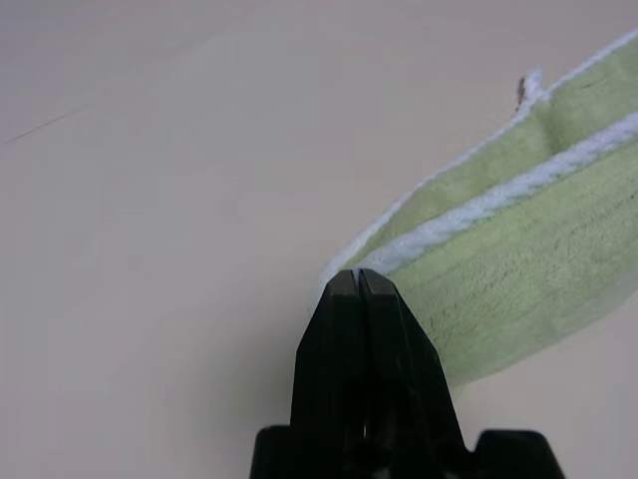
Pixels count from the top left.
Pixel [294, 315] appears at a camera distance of 0.228 metres.
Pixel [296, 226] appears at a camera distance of 0.256 metres.
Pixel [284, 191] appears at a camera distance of 0.271 metres.
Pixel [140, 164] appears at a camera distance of 0.305 metres.
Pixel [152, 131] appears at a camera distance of 0.321 metres.
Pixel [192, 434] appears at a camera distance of 0.205 metres.
